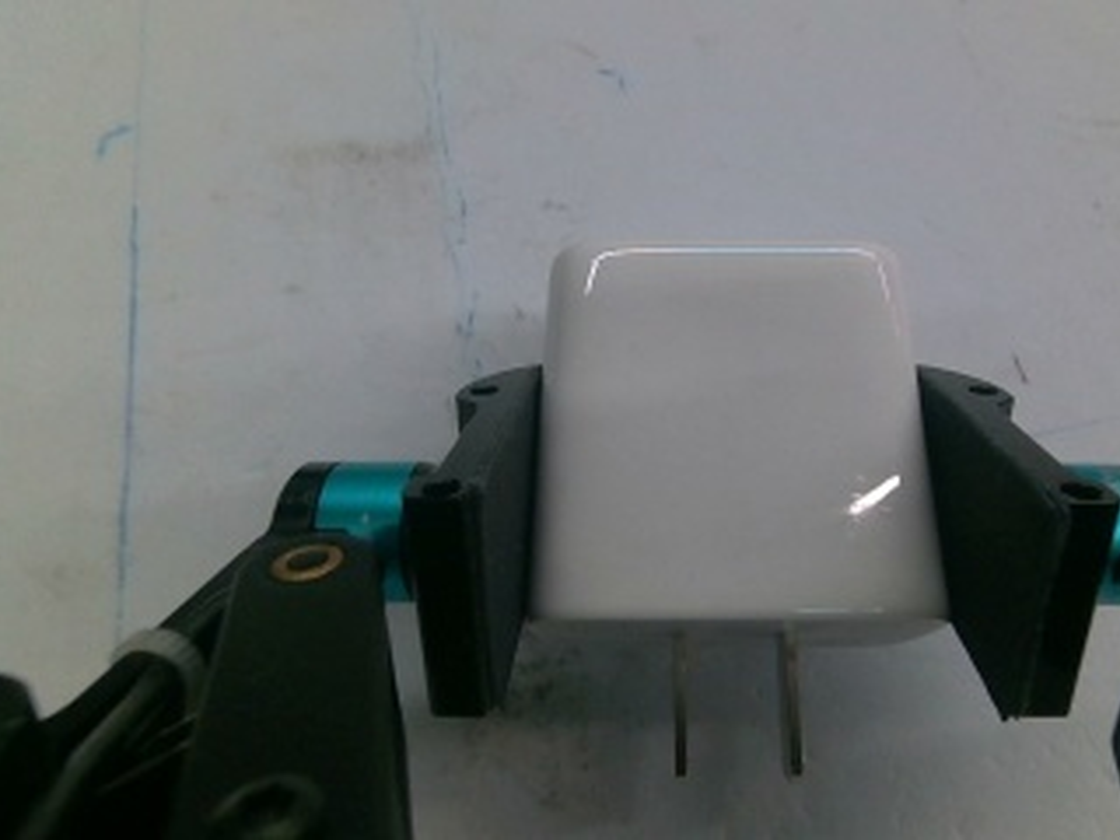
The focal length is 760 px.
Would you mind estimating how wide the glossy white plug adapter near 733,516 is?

approximately 4.0 centimeters

